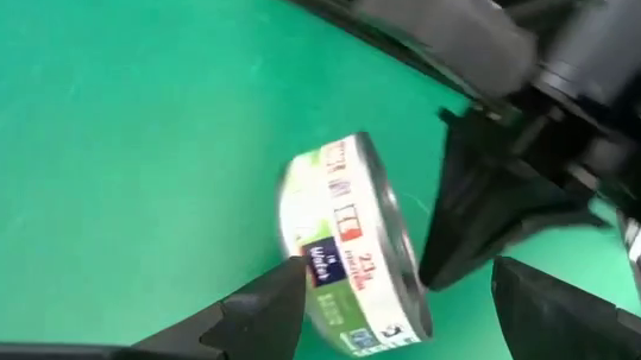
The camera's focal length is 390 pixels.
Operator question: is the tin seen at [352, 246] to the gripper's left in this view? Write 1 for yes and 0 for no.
1
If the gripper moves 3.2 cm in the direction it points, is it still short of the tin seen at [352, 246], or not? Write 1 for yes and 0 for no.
0
